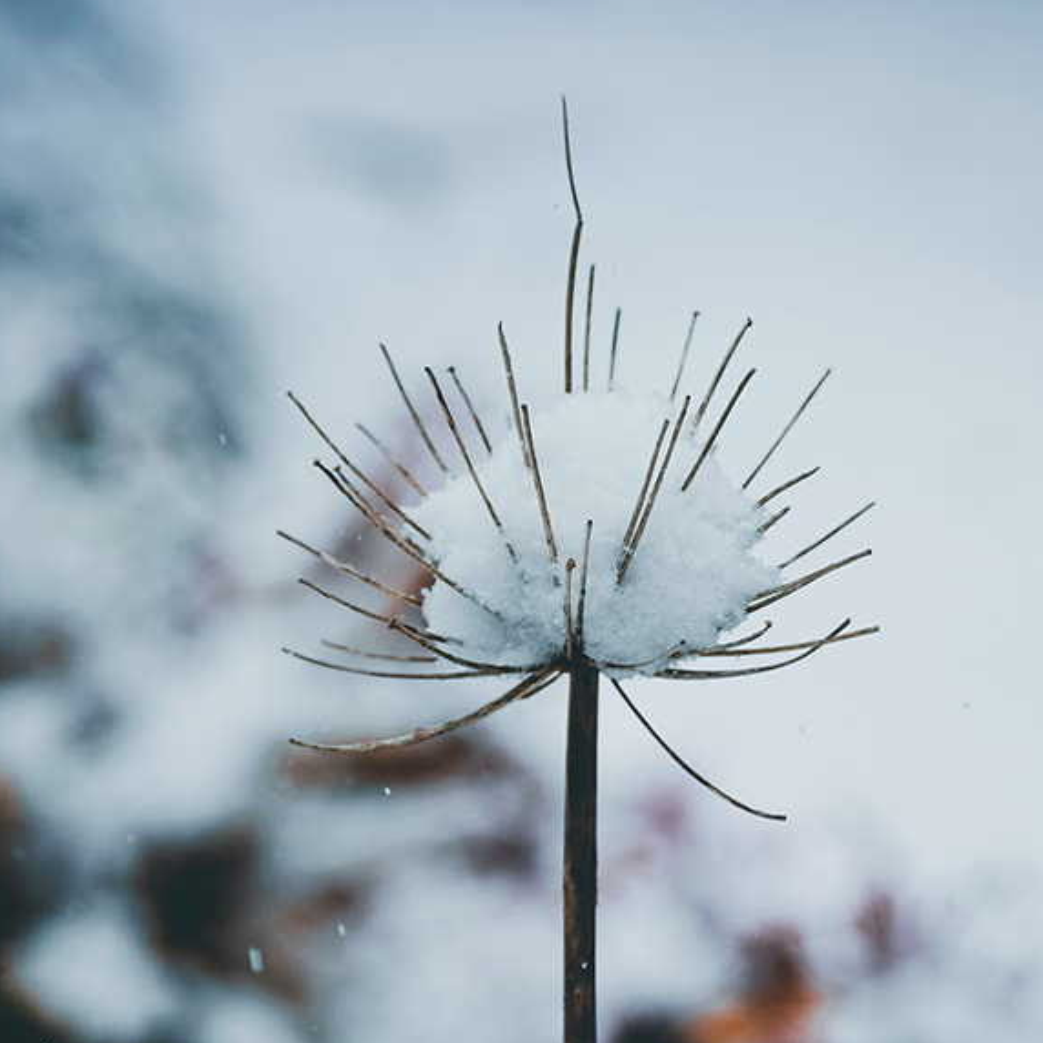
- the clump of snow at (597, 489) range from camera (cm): 8.0
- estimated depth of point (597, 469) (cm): 8.1
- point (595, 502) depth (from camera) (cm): 8.0
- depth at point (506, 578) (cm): 7.9
